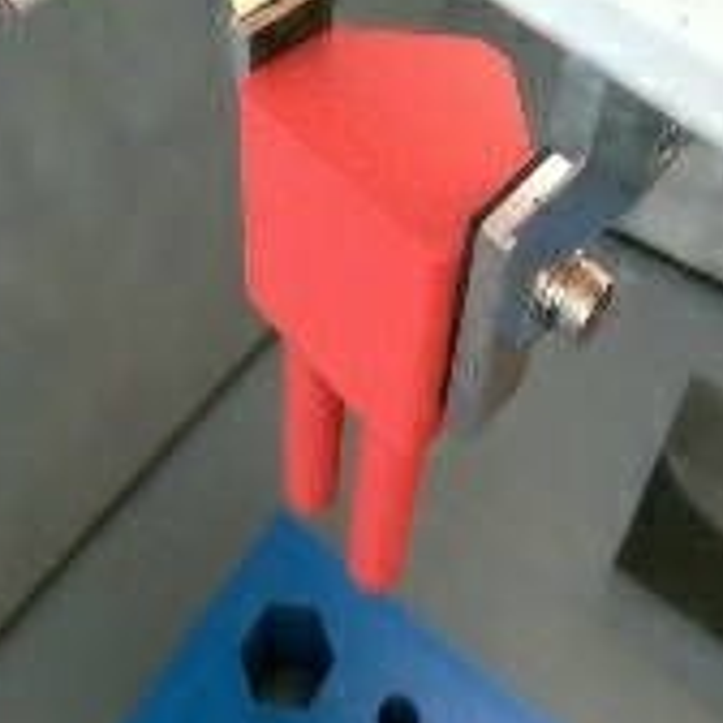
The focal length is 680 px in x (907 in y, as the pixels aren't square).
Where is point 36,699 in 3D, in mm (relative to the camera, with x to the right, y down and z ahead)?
(-168, 131, 332)

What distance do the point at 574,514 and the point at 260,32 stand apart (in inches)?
13.14

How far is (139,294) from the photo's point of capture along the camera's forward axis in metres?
0.42

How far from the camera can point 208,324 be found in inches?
17.57

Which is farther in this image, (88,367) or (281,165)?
(88,367)

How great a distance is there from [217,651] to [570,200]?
0.25 meters

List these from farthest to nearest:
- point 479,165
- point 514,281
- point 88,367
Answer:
point 88,367, point 479,165, point 514,281

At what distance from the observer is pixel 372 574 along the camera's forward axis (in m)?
0.19

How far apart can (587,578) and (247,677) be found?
19.9cm

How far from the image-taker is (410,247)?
0.12 meters

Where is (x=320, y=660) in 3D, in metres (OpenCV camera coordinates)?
(-0.020, 0.112, 0.328)

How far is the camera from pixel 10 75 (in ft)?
1.25

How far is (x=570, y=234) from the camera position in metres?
0.11

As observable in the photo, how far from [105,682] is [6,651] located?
58mm

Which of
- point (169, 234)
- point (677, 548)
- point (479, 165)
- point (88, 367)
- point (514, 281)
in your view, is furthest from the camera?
point (169, 234)

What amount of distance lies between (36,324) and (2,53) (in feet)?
0.38

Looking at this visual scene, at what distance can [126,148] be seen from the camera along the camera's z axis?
1.379 feet

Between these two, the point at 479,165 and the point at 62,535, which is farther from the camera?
the point at 62,535

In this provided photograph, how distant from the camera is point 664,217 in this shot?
21.33 inches

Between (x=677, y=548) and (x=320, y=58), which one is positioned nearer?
(x=320, y=58)

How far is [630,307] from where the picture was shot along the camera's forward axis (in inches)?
20.35

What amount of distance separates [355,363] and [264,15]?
55mm

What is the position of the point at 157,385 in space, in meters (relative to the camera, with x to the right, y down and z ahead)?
(-0.129, 0.011, 0.420)
